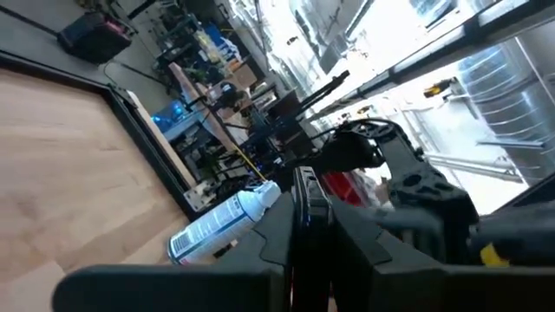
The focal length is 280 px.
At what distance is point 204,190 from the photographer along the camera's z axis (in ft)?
2.40

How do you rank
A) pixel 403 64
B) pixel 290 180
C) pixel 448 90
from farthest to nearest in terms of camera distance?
pixel 448 90 > pixel 403 64 > pixel 290 180

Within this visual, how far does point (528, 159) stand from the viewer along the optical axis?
249.2 centimetres

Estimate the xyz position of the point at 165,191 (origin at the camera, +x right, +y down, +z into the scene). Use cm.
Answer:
(-24.9, 7.4, 61.2)

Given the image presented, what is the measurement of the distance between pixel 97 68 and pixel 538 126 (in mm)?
3966

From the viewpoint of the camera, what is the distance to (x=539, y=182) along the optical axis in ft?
2.02

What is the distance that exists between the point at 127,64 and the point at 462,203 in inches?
162.56

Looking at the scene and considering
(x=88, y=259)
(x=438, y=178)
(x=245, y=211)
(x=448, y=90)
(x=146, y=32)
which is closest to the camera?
(x=438, y=178)

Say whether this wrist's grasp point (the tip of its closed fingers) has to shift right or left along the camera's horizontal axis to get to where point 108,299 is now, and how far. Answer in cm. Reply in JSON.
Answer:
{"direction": "left", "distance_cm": 3.2}

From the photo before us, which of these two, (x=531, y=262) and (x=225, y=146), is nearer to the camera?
(x=531, y=262)

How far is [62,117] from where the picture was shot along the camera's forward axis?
448 millimetres

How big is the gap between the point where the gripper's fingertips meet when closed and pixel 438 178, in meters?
0.22

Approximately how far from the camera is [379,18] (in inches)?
127.05

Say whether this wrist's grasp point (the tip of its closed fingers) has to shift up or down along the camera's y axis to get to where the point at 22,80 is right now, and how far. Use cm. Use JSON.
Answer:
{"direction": "up", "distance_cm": 13.7}

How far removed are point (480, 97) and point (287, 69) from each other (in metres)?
3.17

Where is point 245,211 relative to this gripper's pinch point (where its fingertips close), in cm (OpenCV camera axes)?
(-6.7, 7.1, 36.8)

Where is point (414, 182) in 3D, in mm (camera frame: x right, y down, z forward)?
(139, 25, 288)

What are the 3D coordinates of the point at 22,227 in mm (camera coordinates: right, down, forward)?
(-263, 71, 285)

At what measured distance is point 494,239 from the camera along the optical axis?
0.643 ft

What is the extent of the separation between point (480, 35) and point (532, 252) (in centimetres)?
205.0

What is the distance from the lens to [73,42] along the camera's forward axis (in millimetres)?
2382

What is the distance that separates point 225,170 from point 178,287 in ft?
11.58

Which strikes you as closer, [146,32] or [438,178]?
[438,178]

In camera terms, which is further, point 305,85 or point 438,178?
point 305,85

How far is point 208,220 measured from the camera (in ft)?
1.60

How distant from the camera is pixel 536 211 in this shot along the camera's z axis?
211 millimetres

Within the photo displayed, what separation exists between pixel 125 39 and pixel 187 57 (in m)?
1.99
